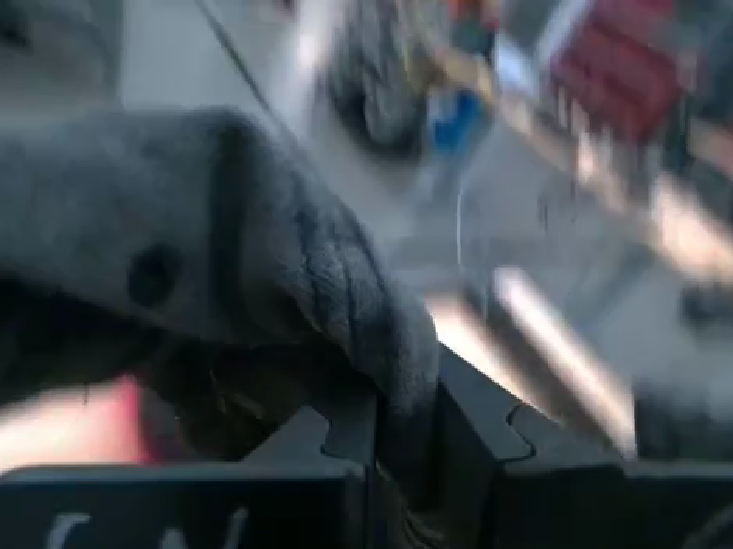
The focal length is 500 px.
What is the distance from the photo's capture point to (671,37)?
112.67 inches

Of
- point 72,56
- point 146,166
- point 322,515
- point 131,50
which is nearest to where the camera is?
point 322,515

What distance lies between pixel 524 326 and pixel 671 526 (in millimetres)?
847

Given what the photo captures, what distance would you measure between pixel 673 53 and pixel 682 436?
3328mm

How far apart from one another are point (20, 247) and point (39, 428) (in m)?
0.407

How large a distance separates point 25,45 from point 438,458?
3.356 meters

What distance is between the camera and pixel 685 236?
6.471 ft

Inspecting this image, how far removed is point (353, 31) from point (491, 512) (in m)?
3.917

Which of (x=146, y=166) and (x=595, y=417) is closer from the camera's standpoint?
(x=146, y=166)

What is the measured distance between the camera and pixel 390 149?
3554 mm

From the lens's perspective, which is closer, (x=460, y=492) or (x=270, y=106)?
(x=460, y=492)

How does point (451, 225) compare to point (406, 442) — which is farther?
point (451, 225)

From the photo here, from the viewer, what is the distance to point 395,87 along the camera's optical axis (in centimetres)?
322.6

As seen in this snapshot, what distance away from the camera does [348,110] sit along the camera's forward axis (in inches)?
141.90

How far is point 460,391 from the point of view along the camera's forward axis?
7.9cm

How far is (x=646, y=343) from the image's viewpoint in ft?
9.346

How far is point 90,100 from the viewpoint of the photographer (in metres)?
2.491

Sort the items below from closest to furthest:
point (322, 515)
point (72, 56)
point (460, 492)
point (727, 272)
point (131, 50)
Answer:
1. point (322, 515)
2. point (460, 492)
3. point (727, 272)
4. point (72, 56)
5. point (131, 50)

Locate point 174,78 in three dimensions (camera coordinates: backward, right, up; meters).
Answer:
(-3.099, -1.194, 1.221)

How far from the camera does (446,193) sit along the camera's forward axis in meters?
3.352

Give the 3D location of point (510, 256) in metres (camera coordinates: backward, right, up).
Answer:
(-3.167, 0.895, 0.110)

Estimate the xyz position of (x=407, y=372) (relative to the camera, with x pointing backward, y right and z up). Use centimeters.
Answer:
(-8.5, 0.7, -1.7)

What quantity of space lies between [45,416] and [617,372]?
2.792m
